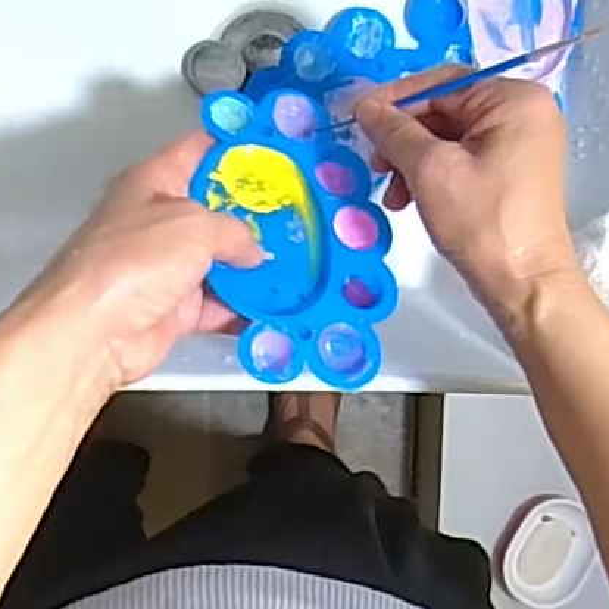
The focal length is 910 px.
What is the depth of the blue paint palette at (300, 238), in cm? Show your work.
Edge pixels: (277, 89), (334, 388)
True size ≈ 14.4 cm
Apparent size = √((334 - 277)² + (388 - 89)²) = 304 px
Distance from the camera = focal length · true size / apparent size = 910 · 14.4 / 304 = 43.1 cm
